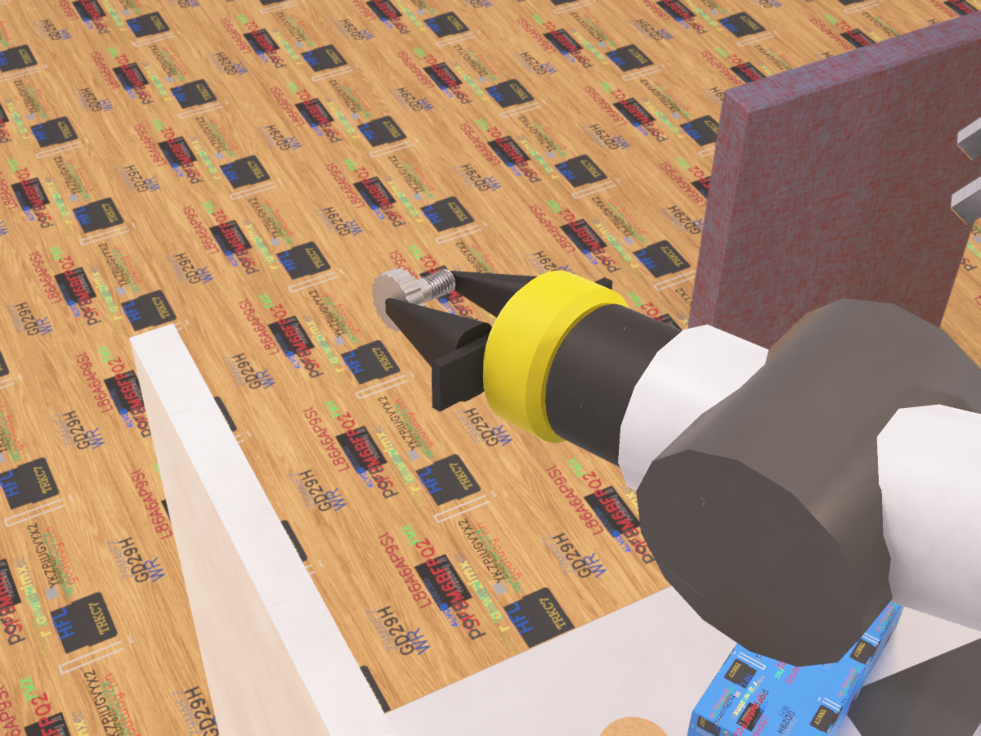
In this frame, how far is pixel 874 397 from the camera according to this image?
1.716 feet

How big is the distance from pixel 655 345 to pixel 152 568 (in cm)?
166.7

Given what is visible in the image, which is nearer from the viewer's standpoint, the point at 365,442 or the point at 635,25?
the point at 365,442

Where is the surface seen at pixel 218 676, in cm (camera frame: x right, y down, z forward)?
(-14.4, 16.3, 76.6)

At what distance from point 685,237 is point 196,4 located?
1273 millimetres

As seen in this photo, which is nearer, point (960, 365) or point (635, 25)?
point (960, 365)

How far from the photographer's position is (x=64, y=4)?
125.83 inches

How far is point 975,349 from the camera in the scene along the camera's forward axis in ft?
8.12

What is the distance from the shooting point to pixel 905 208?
213.2cm

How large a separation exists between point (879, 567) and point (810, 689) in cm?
41.5

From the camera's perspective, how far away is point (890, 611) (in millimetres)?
933

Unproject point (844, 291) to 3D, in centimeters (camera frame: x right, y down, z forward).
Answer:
(53.8, -11.6, 219.9)

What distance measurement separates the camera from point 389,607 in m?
2.08

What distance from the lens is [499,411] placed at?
0.63m

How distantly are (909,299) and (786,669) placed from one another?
1513 mm

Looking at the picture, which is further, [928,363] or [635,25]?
[635,25]

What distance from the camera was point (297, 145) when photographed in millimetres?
2849

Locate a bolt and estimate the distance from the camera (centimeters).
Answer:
(409, 289), 67.2 centimeters
